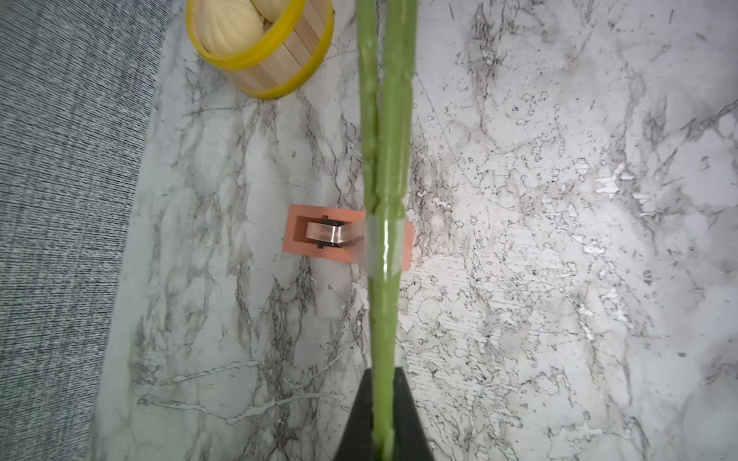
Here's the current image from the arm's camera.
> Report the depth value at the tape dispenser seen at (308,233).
I'd estimate 0.222 meters.
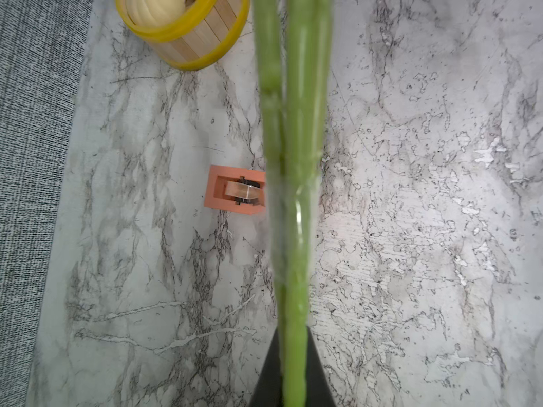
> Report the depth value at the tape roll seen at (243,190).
I'd estimate 0.224 meters.
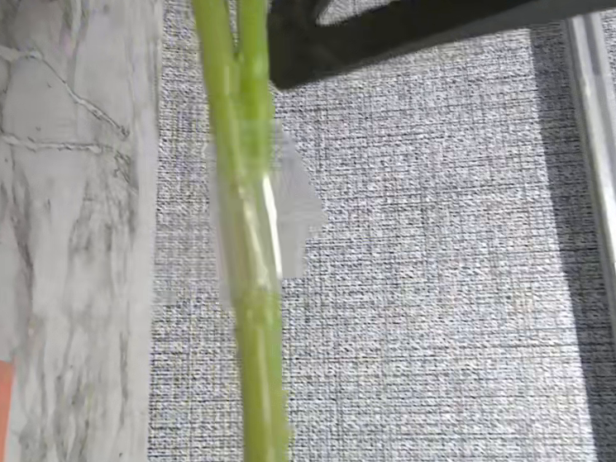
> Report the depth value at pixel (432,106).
I'd estimate 0.633 meters.
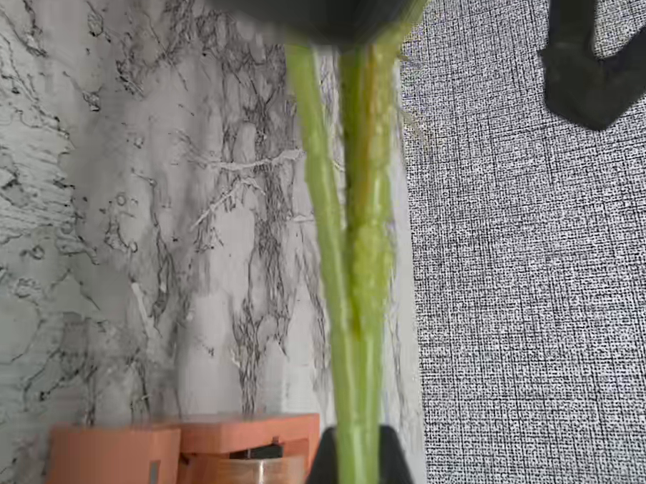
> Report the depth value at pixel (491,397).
I'd estimate 0.549 meters.
